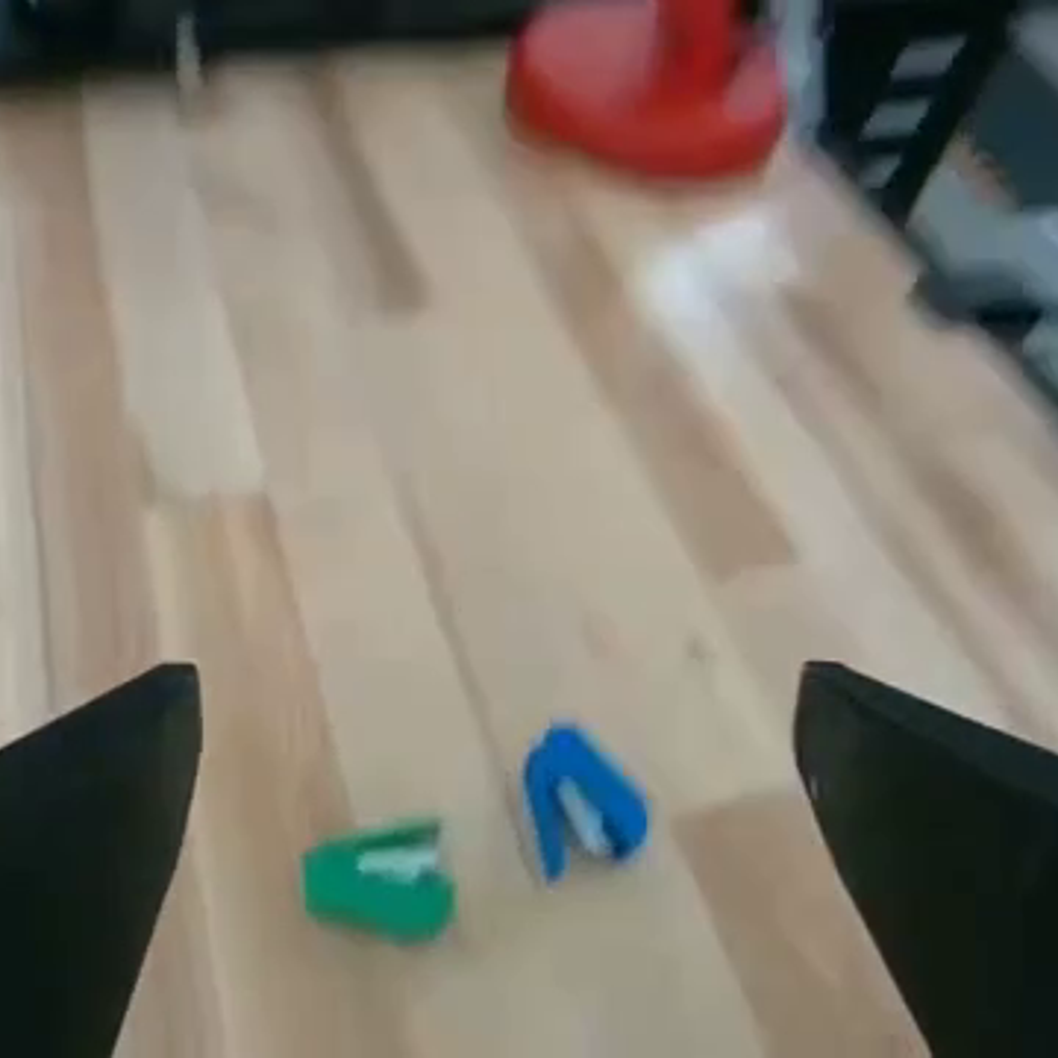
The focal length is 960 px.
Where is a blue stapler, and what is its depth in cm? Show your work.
Position in the image: (583, 797)
Endpoints: (571, 728), (597, 854)
Size in the image = √((597 − 571)² + (854 − 728)²) = 129 px
True size ≈ 3.5 cm
Depth = focal length × true size / size in the image = 960 × 3.5 / 129 = 26.0 cm
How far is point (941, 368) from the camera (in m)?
0.40
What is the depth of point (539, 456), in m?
0.35
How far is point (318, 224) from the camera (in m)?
0.43
